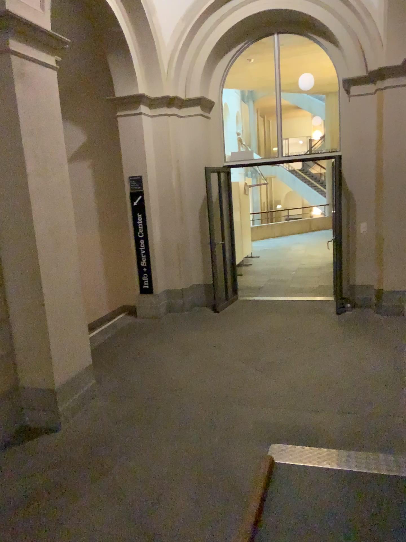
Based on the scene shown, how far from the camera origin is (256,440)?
3281 millimetres

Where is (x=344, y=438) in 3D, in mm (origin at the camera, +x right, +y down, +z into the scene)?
(1007, 1205, 3209)

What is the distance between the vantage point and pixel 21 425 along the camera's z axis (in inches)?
142

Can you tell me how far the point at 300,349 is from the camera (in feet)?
16.2

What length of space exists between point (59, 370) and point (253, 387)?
1726 mm

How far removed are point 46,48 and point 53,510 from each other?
331 centimetres

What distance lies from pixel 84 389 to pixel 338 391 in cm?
229

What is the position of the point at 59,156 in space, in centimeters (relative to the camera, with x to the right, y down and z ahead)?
(-117, -91, 363)

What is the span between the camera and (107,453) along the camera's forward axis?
324cm

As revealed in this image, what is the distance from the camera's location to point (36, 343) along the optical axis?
11.9ft

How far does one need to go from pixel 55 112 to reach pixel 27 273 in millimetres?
1298

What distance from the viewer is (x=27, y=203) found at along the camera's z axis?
343 centimetres

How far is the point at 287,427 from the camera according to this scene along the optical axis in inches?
134

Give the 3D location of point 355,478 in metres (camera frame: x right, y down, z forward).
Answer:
(0.92, 1.27, 2.73)

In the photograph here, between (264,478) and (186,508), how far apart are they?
1.64 ft

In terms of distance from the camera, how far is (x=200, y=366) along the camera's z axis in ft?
15.3

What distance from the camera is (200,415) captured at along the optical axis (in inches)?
146

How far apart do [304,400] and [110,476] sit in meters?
1.72
